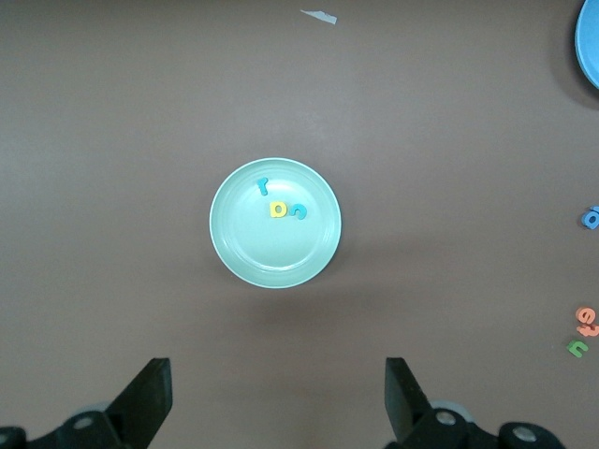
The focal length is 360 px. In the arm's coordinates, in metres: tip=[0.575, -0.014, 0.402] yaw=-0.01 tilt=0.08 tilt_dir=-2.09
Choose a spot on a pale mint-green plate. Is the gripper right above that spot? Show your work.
Pale mint-green plate: at (275, 253)
Spot straight below the gripper: (306, 227)
Gap right in the image ≈ -0.049 m
Gap up in the image ≈ -0.039 m
Image right, in the arm's axes = (cos(yaw), sin(yaw)) = (cos(-0.01), sin(-0.01)) = (1.000, -0.010)
Image up, in the arm's axes = (-sin(yaw), cos(yaw)) = (0.010, 1.000)
Move = gap right · image right + gap up · image up = -0.049 · (1.000, -0.010) + (-0.039) · (0.010, 1.000) = (-0.049, -0.039) m
Goal = tip + move = (0.575, -0.014) + (-0.049, -0.039) = (0.526, -0.053) m
Length of the move = √((-0.049)² + (-0.039)²) = 0.063 m
Lined up (within 0.02 m)? 0.063 ≥ 0.02, so no
